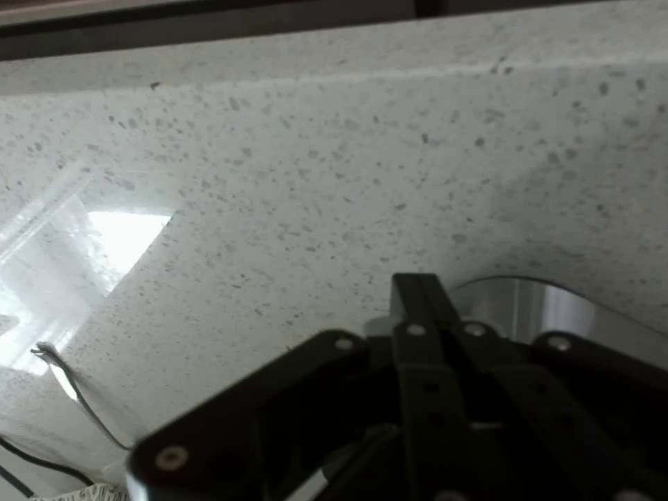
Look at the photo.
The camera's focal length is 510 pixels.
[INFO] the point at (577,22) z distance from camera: 14.6 centimeters.
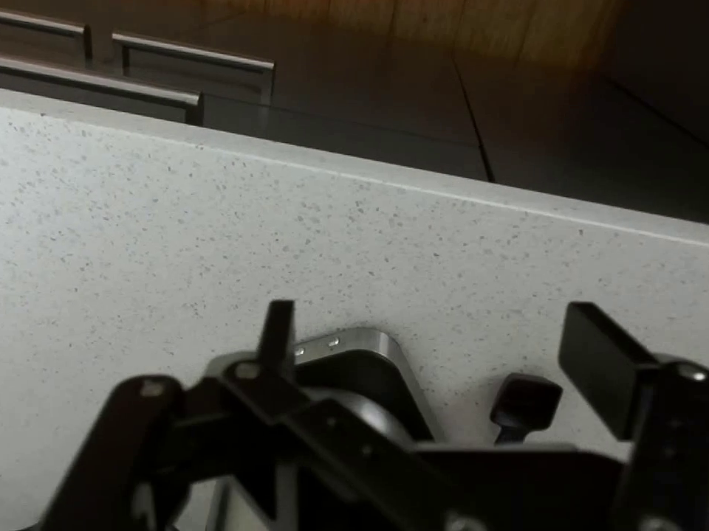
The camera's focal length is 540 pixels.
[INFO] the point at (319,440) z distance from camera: 8.9 centimeters.
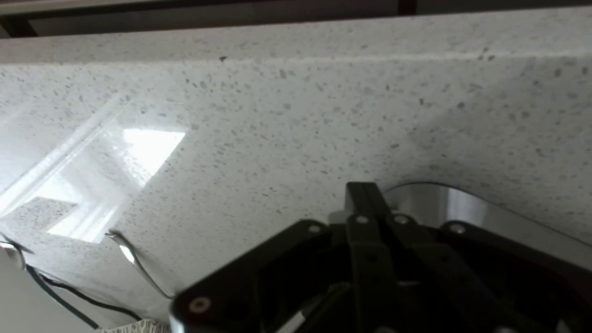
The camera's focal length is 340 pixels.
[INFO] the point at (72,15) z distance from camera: 28.0 centimeters.
